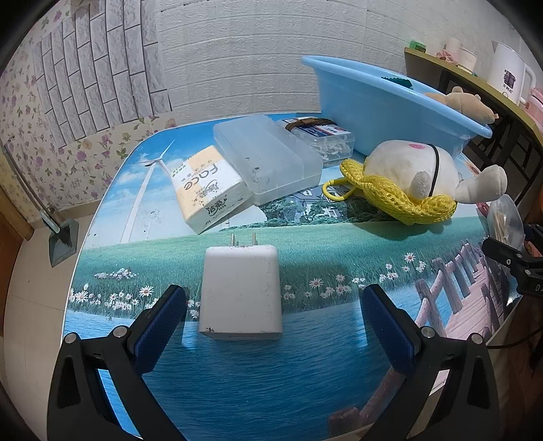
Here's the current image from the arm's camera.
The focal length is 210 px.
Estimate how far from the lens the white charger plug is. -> Maybe 9.0 centimeters.
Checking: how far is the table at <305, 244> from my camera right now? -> Depth: 13.5 centimeters.
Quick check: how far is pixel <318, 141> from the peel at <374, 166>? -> This photo doesn't show any peel.
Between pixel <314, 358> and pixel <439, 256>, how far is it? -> It's about 12.5 centimeters.
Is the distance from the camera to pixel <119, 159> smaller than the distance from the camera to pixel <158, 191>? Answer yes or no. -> No
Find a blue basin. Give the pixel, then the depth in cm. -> <380, 102>, 13.1 centimeters
